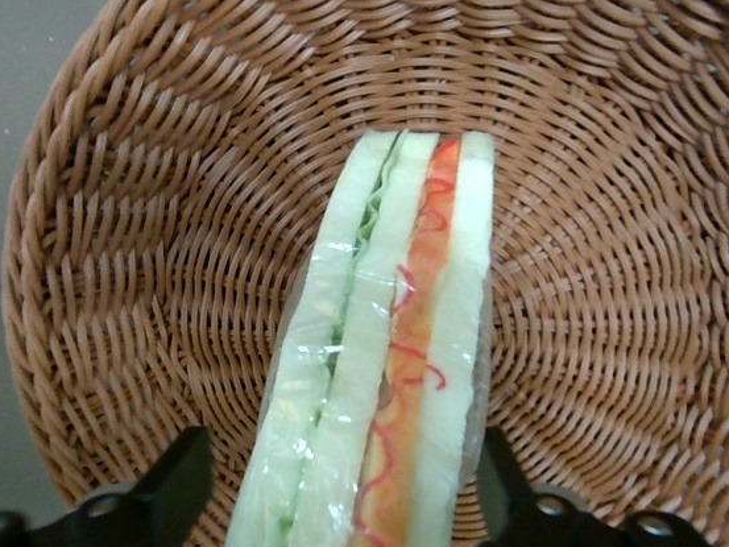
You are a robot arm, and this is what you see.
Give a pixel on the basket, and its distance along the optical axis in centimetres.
(133, 219), 20 cm
